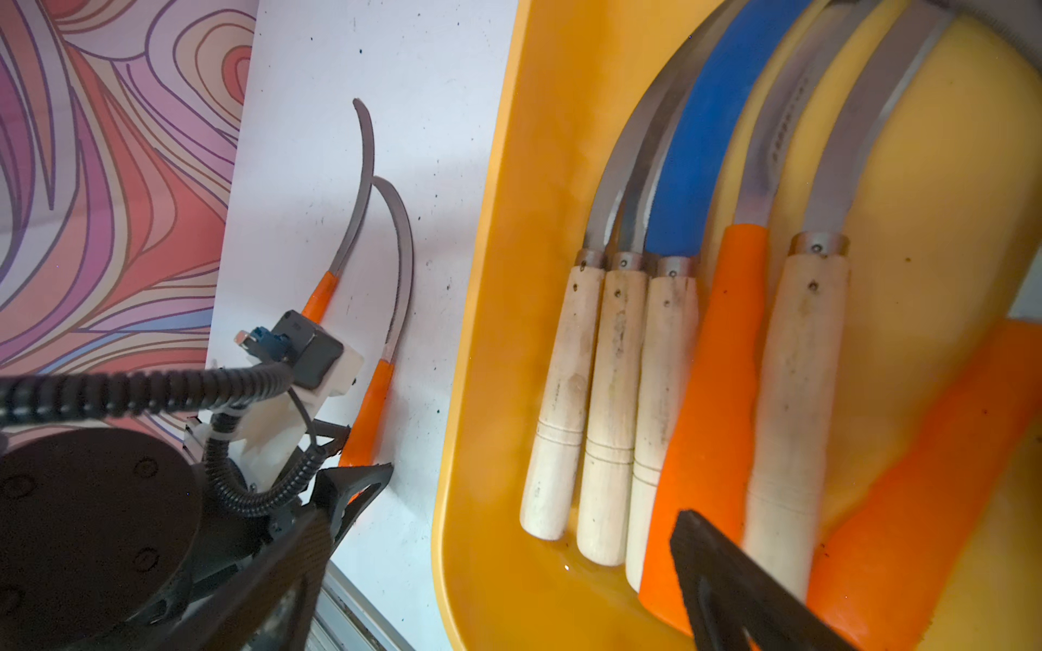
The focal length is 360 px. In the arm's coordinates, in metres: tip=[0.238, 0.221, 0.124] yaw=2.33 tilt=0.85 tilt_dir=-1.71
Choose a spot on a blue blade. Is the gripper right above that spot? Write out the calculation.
Blue blade: at (739, 57)
Going straight down, the gripper lands at: (618, 472)
Gap right in the image ≈ 0.061 m
Gap up in the image ≈ 0.173 m
Image right, in the arm's axes = (cos(yaw), sin(yaw)) = (cos(2.33), sin(2.33)) = (-0.688, 0.725)
Image up, in the arm's axes = (-sin(yaw), cos(yaw)) = (-0.725, -0.688)
Move = gap right × image right + gap up × image up = 0.061 × (-0.688, 0.725) + 0.173 × (-0.725, -0.688) = (-0.167, -0.075) m
Goal = tip + move = (0.238, 0.221) + (-0.167, -0.075) = (0.071, 0.146) m
Length of the move = √((-0.167)² + (-0.075)²) = 0.183 m
Lined up (within 0.02 m)? 0.183 ≥ 0.02, so no
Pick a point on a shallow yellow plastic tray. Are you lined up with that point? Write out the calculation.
Shallow yellow plastic tray: at (909, 251)
Going straight down, the gripper lands at: (618, 472)
Gap right in the image ≈ 0.107 m
Gap up in the image ≈ 0.082 m
Image right, in the arm's axes = (cos(yaw), sin(yaw)) = (cos(2.33), sin(2.33)) = (-0.688, 0.725)
Image up, in the arm's axes = (-sin(yaw), cos(yaw)) = (-0.725, -0.688)
Move = gap right × image right + gap up × image up = 0.107 × (-0.688, 0.725) + 0.082 × (-0.725, -0.688) = (-0.133, 0.021) m
Goal = tip + move = (0.238, 0.221) + (-0.133, 0.021) = (0.105, 0.242) m
Length of the move = √((-0.133)² + 0.021²) = 0.135 m
Lined up (within 0.02 m)? 0.135 ≥ 0.02, so no
